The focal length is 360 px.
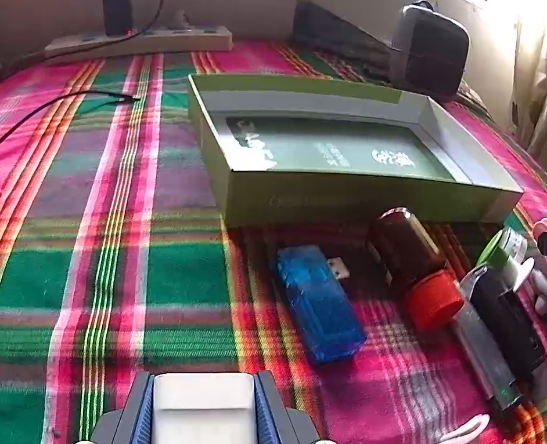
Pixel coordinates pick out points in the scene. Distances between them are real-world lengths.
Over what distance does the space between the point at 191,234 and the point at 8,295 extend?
0.099 m

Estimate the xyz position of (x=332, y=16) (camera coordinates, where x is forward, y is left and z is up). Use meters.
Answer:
(0.530, -0.114, 0.349)

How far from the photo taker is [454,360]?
0.504ft

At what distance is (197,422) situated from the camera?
3.55 inches

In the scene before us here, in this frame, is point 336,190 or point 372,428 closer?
point 372,428

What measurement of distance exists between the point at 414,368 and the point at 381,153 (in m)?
0.190

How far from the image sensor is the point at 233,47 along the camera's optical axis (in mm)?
491

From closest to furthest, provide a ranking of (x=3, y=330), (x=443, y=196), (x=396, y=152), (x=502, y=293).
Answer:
(x=3, y=330), (x=502, y=293), (x=443, y=196), (x=396, y=152)

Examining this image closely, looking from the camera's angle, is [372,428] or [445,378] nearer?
[372,428]

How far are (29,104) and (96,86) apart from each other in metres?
0.072

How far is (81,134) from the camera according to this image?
24.6 cm

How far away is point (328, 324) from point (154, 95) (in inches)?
10.63

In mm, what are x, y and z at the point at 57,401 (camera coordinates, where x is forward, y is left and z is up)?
(103, 80, -66)

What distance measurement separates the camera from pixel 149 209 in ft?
0.623

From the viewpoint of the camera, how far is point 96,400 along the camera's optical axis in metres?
0.108

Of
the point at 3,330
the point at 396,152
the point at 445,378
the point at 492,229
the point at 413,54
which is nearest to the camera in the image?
the point at 3,330

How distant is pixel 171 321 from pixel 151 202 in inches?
3.17

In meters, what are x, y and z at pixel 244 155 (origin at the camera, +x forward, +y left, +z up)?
(0.245, 0.019, 0.046)

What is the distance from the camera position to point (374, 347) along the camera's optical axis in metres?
0.150

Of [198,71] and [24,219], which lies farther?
[198,71]

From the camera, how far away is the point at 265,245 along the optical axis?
0.184m

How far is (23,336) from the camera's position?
0.119 metres

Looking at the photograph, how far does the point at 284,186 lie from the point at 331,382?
0.094 metres
